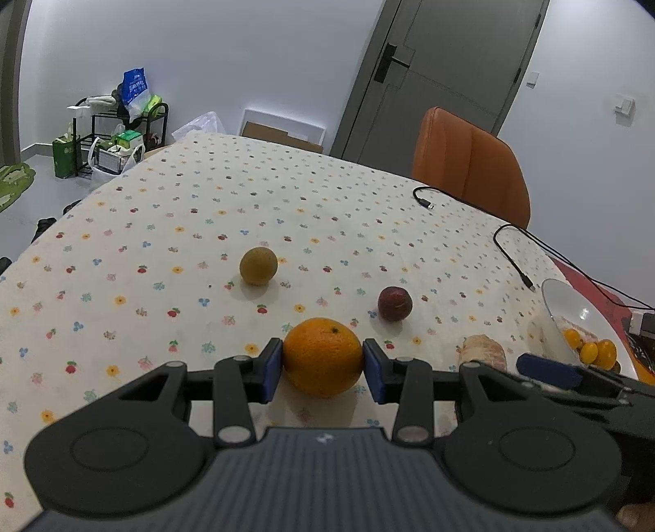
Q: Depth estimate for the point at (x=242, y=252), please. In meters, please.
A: 0.232
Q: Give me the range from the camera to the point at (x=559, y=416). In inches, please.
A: 2.1
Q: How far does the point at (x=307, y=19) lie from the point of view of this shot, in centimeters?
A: 115.5
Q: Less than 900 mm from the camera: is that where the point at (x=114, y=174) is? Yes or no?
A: no
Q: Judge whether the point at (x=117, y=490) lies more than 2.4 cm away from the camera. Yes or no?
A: yes
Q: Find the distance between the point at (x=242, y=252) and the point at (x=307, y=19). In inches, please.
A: 62.2
